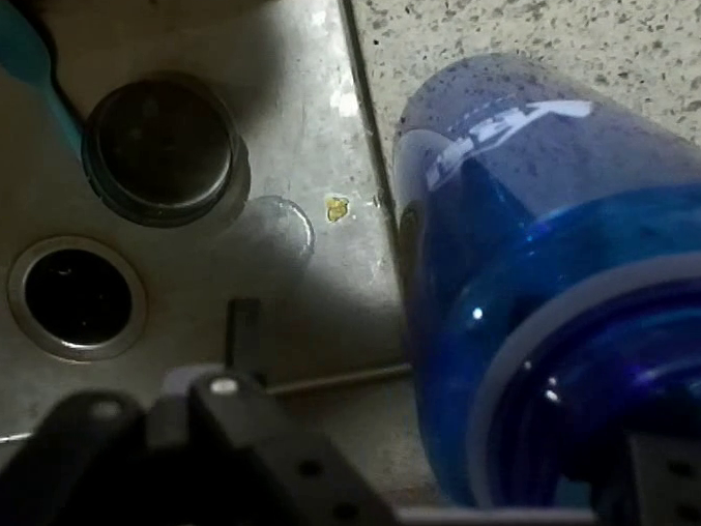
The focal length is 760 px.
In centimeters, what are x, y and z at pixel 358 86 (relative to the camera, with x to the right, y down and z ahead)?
(0.5, -12.2, 53.1)

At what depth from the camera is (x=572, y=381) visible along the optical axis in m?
0.14

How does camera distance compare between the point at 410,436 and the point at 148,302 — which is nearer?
the point at 410,436

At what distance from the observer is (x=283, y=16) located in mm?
511

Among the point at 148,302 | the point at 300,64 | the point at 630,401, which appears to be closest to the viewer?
the point at 630,401

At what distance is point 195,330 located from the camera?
2.011ft

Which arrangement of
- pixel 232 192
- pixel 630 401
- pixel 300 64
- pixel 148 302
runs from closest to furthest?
pixel 630 401 < pixel 300 64 < pixel 232 192 < pixel 148 302

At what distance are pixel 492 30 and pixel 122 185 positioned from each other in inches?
11.61

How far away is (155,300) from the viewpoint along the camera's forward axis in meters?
0.60

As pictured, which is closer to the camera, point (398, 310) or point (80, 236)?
point (80, 236)

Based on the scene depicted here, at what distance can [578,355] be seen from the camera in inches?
5.31

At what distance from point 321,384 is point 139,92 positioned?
0.28 metres

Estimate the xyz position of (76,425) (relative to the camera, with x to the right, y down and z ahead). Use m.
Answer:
(-0.040, 0.024, 0.108)

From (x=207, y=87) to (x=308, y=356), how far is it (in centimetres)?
23.3

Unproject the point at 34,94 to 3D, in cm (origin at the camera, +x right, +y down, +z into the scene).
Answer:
(-22.8, -12.2, 52.5)

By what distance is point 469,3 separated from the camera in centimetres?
36.5

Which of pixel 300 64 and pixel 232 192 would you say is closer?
pixel 300 64

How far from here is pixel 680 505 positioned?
0.10 m

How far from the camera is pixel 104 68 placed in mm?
520

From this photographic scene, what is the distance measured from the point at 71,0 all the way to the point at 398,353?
1.193 ft

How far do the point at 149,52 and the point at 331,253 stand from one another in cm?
20.1

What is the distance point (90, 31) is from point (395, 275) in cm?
28.8

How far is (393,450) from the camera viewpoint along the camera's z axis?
553 mm
